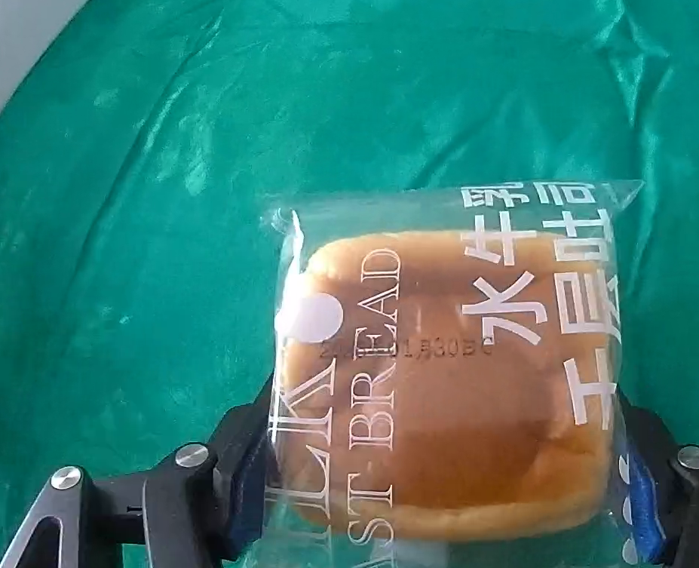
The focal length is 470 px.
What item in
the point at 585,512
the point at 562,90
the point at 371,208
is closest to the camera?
the point at 585,512

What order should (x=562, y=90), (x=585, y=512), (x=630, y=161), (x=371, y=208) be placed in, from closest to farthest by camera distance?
(x=585, y=512) → (x=371, y=208) → (x=630, y=161) → (x=562, y=90)

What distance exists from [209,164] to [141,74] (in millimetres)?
114

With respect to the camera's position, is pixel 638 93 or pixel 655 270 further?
pixel 638 93

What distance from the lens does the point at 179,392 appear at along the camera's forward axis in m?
0.16

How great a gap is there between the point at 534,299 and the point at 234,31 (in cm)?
24.2

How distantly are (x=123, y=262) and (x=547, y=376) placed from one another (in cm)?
17.9

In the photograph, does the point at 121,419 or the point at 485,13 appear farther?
the point at 485,13

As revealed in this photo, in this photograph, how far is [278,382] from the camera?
0.10 metres

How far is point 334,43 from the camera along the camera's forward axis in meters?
0.22

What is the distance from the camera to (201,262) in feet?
0.59

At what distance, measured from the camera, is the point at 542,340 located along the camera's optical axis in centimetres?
9.1

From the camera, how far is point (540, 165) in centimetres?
16.0

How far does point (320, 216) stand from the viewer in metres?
0.12

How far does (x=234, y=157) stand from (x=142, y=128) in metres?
0.07

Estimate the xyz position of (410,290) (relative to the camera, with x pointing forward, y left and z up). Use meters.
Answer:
(0.101, -0.013, -0.001)

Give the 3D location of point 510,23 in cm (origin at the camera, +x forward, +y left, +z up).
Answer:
(19.5, -7.6, 13.0)

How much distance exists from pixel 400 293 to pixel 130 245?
14.7 centimetres

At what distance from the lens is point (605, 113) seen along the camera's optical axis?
162 mm

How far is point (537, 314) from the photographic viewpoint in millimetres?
93

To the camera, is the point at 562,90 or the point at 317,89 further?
the point at 317,89

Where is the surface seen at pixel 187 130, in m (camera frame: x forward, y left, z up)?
(0.215, 0.084, 0.074)

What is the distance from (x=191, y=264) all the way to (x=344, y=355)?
106 millimetres
